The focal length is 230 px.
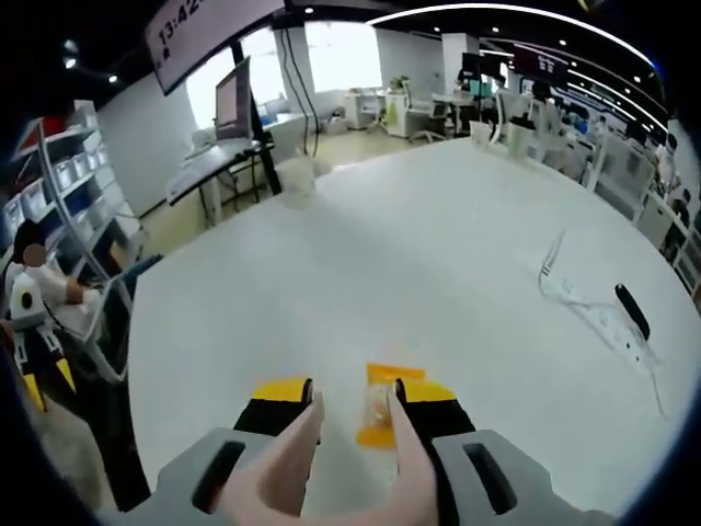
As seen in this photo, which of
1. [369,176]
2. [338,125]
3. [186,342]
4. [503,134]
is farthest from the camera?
[338,125]

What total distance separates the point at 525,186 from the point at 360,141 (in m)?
3.377

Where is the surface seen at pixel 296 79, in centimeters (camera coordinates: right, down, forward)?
(-105.6, -350.6, 304.6)

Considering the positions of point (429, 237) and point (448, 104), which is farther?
point (448, 104)

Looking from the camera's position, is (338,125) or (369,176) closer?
(369,176)

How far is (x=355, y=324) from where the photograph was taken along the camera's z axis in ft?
0.789

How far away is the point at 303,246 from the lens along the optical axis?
1.121 feet

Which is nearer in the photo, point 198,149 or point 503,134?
point 503,134

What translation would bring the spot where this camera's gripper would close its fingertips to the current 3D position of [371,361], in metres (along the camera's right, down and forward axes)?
(0.005, 0.030, 0.082)

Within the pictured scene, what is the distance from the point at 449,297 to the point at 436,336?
54mm

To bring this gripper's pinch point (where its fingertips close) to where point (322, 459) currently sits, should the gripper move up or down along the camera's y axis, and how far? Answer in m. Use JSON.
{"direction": "down", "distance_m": 0.104}

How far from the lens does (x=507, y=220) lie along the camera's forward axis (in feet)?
1.099

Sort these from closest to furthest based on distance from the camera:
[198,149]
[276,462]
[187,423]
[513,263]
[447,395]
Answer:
[276,462] < [447,395] < [187,423] < [513,263] < [198,149]

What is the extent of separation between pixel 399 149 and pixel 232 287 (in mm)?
3135

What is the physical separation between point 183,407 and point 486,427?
31.5 centimetres

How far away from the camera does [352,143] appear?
3.263 metres

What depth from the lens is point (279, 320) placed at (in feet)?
0.835

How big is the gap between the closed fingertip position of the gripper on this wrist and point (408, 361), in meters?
0.092

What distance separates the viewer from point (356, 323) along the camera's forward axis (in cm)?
24.1

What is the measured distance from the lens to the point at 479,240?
0.308 metres

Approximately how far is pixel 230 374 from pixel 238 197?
269.3cm

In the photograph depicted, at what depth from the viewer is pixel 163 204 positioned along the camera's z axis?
3.093 m

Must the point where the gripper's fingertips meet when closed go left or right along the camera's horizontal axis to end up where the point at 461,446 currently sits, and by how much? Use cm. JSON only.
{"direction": "right", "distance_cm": 2.1}

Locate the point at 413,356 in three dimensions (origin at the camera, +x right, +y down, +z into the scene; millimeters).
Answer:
(57, 81, 207)

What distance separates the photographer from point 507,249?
0.289m

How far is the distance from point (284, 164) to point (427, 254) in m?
0.309

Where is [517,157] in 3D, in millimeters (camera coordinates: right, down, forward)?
(490, -344, 505)
